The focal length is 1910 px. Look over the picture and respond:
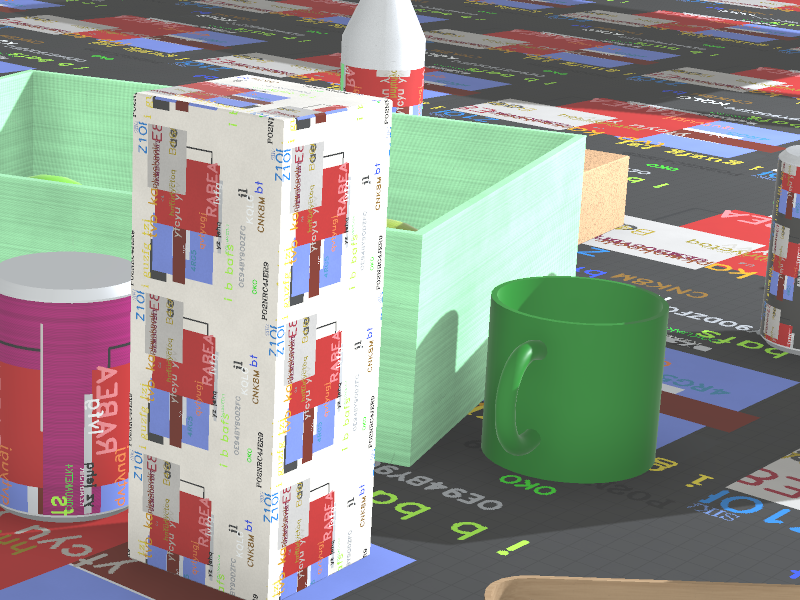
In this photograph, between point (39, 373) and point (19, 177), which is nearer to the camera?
point (39, 373)

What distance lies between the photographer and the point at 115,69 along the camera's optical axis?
207.1 centimetres

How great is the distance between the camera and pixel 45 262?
88.1cm

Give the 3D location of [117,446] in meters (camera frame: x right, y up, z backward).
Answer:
(-0.128, -0.066, -0.867)

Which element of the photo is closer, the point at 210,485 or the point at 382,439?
the point at 210,485

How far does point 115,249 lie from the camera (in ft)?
3.25

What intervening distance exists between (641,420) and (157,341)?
275 mm

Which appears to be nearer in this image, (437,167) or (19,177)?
(19,177)

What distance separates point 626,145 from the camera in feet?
5.91

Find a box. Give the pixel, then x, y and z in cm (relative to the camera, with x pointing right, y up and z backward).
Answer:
(255, 330), at (-5.8, -1.2, -76.6)

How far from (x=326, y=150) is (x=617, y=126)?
45.83 inches

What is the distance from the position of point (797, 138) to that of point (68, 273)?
1.16 metres

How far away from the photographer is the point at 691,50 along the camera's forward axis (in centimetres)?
243.6

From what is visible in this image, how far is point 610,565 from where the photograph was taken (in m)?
0.85

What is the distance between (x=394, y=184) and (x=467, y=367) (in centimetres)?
24.8

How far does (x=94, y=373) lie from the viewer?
0.85 meters

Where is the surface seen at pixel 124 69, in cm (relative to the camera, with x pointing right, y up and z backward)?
(-29.9, 25.0, -207.4)

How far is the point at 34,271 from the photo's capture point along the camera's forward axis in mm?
865
